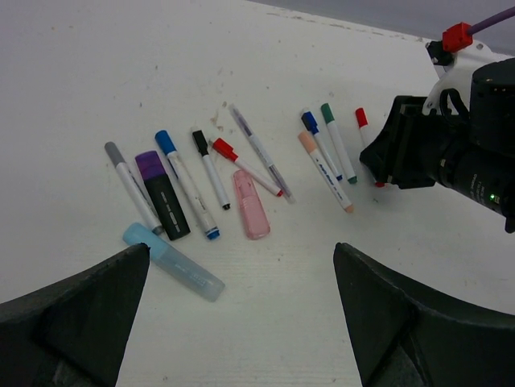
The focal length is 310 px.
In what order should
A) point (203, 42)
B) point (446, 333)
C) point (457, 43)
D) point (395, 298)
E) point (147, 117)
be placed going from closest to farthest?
point (446, 333), point (395, 298), point (457, 43), point (147, 117), point (203, 42)

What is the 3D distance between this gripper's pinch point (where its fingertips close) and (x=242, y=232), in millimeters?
219

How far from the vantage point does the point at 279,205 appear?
0.39m

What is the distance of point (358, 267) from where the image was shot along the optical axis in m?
0.12

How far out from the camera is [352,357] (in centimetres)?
34.5

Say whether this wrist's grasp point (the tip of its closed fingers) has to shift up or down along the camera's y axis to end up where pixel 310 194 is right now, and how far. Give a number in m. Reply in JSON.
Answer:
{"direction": "up", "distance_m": 0.026}

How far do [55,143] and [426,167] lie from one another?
0.41 metres

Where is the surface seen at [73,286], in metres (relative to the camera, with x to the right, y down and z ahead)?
(-0.055, 0.026, 0.091)

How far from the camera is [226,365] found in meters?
0.32

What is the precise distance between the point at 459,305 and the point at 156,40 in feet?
1.54

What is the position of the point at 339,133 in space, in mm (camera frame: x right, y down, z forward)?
(108, -88, 440)

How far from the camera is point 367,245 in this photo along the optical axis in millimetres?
396

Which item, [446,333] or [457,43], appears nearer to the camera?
[446,333]

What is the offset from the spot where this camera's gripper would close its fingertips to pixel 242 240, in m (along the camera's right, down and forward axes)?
(-0.015, 0.027, 0.214)

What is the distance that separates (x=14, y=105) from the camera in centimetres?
35.5

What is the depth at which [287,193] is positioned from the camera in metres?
0.39

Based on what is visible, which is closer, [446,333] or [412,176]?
[446,333]

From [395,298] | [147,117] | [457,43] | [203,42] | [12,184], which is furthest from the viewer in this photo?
[203,42]

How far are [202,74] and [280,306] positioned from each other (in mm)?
317

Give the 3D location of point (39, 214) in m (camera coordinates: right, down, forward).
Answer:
(-0.232, 0.020, 0.323)

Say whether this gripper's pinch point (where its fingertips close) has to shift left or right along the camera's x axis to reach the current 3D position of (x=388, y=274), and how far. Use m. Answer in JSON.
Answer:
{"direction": "right", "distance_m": 0.050}

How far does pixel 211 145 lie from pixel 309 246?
17.3 cm

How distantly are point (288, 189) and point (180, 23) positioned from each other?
29.0 cm

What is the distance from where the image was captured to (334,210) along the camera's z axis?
0.40 metres

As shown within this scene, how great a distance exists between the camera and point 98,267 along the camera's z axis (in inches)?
4.26

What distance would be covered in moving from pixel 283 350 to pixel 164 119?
0.999ft

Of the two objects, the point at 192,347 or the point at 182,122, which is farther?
the point at 182,122
